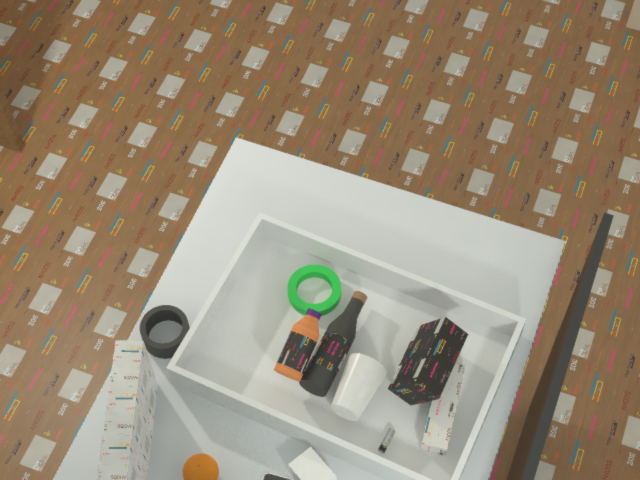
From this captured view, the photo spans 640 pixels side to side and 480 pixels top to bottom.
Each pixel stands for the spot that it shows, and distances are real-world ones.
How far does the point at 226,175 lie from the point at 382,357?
567 mm

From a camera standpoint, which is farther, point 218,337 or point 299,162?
point 299,162

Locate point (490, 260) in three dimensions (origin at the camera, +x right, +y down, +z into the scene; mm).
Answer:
(365, 44, 2355)

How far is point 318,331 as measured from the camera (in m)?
2.17

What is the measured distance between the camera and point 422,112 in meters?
3.70

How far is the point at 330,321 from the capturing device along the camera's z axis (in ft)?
7.48

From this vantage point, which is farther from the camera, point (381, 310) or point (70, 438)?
point (70, 438)

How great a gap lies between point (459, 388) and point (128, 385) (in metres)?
0.64

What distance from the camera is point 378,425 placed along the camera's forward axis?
85.02 inches

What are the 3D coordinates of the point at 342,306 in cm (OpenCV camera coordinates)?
(4.7, 13.9, 229.8)

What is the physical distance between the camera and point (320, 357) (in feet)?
7.13

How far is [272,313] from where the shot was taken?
2291 mm

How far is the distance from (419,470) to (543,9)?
2.30m

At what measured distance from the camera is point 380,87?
3754 mm

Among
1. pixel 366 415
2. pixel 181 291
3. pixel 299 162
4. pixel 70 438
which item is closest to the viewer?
pixel 366 415

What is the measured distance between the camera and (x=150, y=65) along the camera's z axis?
3.82 metres

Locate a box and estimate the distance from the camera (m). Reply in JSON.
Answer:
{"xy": [443, 414], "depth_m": 2.130}

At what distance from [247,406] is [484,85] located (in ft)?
6.46
